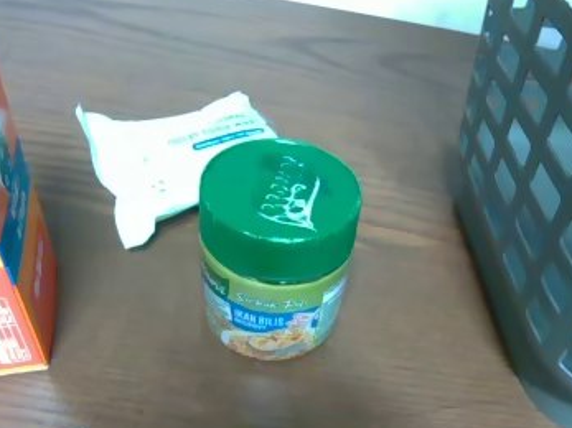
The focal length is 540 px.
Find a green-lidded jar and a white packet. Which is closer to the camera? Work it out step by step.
Green-lidded jar: pixel (279, 188), depth ≈ 21.5 cm
White packet: pixel (150, 155), depth ≈ 28.8 cm
Depths: 21.5 < 28.8
Answer: green-lidded jar
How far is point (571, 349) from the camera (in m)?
0.220
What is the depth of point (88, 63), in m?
0.407
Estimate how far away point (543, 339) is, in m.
0.237
